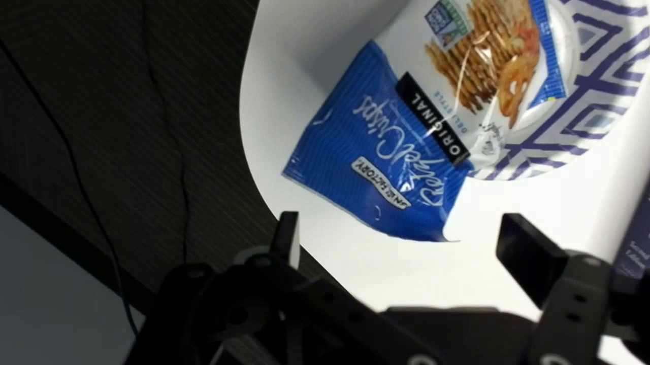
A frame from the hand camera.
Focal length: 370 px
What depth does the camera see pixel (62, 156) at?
51.2 in.

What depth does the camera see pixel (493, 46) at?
7.8 in.

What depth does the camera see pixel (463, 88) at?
8.1 in.

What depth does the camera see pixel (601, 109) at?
9.3 in.

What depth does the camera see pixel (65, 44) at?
44.7 in.

